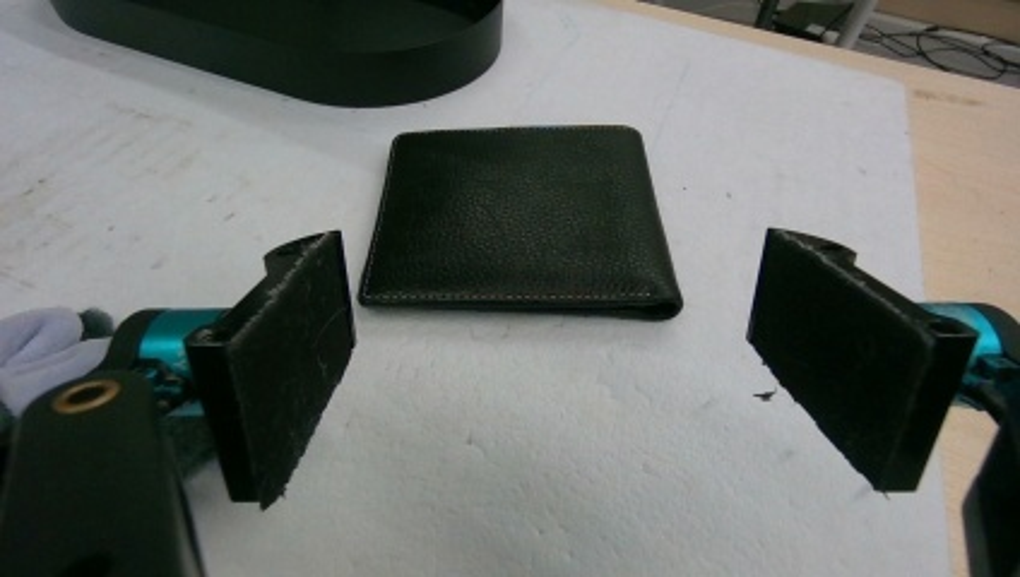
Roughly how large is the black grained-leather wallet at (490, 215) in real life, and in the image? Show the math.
Actual size ~ 11.1 cm
Endpoints: (377, 210), (661, 223)
Apparent size = sqrt((661 - 377)**2 + (223 - 210)**2) = 284 px
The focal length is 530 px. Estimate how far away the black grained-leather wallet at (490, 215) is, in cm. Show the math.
Depth = focal length * actual size / apparent size = 530 * 11.1 / 284 = 20.7 cm
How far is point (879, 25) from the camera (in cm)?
197.5
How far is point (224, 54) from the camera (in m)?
0.269
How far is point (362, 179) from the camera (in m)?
0.232
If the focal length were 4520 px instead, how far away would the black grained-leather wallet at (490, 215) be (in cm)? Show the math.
Depth = focal length * actual size / apparent size = 4520 * 11.1 / 284 = 176.7 cm
